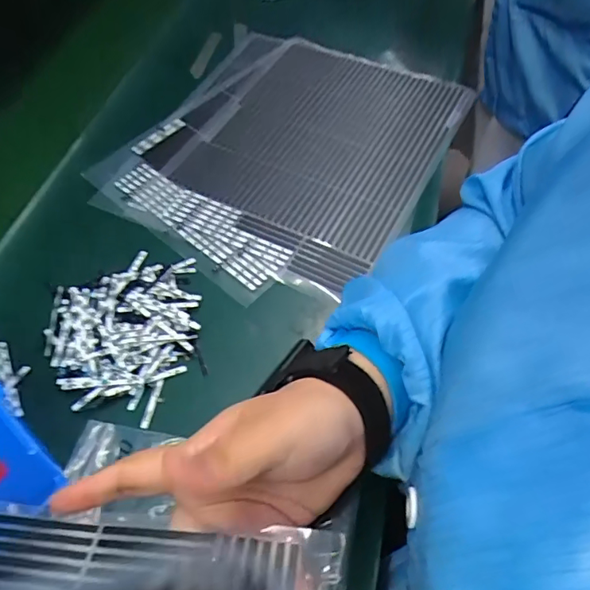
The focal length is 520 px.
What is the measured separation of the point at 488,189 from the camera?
0.37 m

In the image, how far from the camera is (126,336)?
1.259ft

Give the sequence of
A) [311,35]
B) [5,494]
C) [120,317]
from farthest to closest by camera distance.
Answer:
[311,35], [120,317], [5,494]

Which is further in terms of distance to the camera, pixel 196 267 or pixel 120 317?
pixel 196 267

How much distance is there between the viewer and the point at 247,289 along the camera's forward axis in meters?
0.42

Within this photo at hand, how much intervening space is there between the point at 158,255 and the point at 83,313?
77 millimetres

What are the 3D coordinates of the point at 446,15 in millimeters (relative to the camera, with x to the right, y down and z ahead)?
(216, -398, 735)

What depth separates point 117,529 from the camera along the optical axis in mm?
259

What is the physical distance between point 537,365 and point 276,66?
51.9 centimetres

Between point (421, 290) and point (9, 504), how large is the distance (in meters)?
0.29

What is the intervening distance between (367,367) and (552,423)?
0.10m

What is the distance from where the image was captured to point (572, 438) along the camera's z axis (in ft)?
0.63

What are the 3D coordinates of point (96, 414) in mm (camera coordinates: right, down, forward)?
(-139, 84, 363)

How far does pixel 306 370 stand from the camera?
0.937 feet

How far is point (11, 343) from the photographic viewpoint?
40.1 cm

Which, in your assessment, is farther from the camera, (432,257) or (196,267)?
(196,267)

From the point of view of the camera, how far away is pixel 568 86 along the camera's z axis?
0.76 m

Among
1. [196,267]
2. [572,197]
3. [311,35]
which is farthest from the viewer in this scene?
[311,35]

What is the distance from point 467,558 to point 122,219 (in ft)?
1.26

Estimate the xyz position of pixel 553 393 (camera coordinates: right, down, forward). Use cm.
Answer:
(10.2, 3.9, 20.4)

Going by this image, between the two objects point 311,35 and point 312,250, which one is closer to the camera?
point 312,250

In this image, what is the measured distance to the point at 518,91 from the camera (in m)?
0.85

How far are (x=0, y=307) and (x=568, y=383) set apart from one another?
1.335 ft
